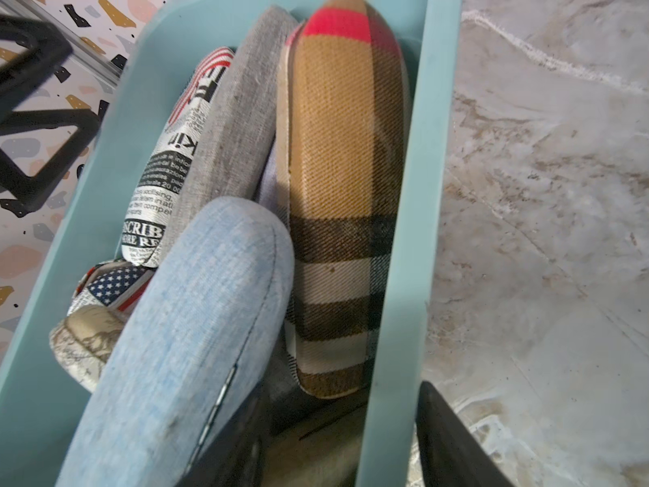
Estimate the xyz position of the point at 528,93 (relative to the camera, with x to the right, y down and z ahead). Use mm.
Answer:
(196, -134, 246)

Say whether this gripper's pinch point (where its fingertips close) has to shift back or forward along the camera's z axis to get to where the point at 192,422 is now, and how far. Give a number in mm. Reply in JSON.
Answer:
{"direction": "back", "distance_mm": 21}

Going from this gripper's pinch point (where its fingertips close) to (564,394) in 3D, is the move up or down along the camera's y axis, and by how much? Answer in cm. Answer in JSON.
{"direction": "down", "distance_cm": 5.0}

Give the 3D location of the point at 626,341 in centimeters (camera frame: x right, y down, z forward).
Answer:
(21.1, 6.3, 17.5)

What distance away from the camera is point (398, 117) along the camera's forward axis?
108 mm

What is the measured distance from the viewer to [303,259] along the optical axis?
0.11 meters

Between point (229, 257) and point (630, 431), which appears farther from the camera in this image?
point (630, 431)

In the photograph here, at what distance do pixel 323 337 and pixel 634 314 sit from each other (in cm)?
22.8

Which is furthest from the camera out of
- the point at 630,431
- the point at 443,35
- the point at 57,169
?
the point at 57,169

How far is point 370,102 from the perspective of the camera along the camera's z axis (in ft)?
0.33

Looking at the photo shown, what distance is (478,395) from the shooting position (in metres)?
0.20

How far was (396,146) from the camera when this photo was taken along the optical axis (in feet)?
0.36

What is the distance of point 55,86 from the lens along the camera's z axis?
58.4 cm

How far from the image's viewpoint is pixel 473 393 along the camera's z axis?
0.678 feet

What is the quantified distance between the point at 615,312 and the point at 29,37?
38.5 centimetres

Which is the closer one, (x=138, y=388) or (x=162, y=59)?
(x=138, y=388)

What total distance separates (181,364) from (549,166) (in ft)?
0.95

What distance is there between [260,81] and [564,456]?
0.29m

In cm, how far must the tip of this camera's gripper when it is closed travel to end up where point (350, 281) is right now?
3.9

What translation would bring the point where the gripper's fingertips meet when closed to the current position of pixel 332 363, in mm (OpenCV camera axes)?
(-4, -3, 21)

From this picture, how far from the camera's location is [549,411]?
0.603 ft

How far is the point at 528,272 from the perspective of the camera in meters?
0.21

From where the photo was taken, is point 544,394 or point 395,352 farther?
point 544,394

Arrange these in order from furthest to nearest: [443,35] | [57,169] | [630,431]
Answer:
[57,169] → [630,431] → [443,35]

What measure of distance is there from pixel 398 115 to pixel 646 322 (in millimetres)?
226

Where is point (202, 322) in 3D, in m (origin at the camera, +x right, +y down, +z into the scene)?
(-0.034, 0.020, 0.078)

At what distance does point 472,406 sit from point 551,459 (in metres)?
0.05
